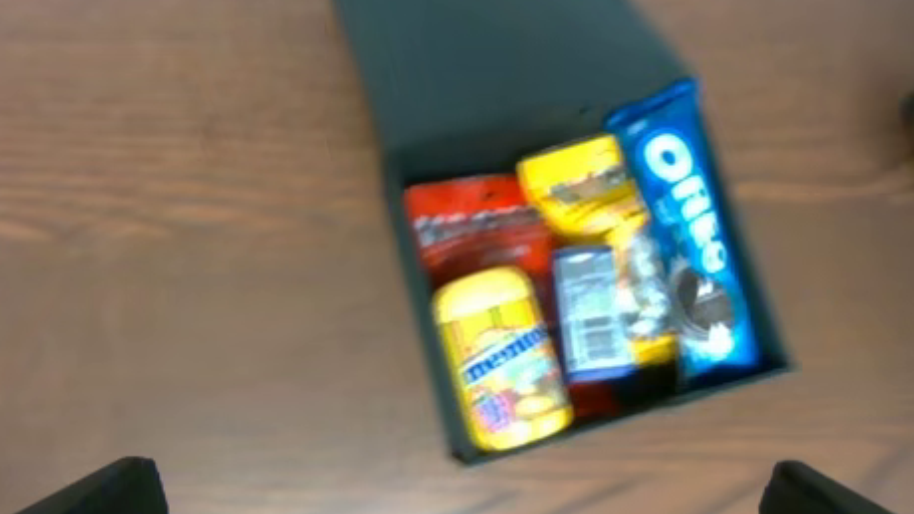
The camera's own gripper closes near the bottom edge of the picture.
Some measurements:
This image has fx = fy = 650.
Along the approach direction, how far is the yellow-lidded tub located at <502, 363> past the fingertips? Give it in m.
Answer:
0.210 m
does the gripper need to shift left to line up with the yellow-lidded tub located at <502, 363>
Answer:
no
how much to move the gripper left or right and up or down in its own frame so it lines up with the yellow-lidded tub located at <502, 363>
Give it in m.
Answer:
right: 0.024 m, then down: 0.122 m
